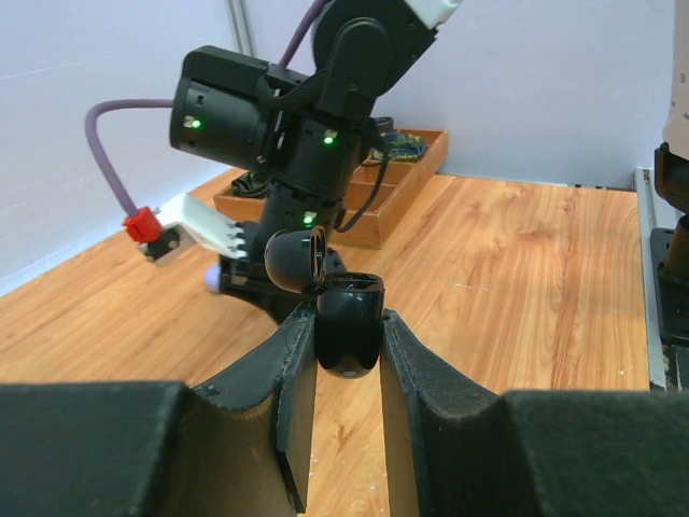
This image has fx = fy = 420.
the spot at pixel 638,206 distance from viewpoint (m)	0.56
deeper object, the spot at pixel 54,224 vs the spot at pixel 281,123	spot at pixel 54,224
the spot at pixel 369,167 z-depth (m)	0.66
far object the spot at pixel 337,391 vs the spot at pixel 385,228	spot at pixel 385,228
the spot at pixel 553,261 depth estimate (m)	0.48
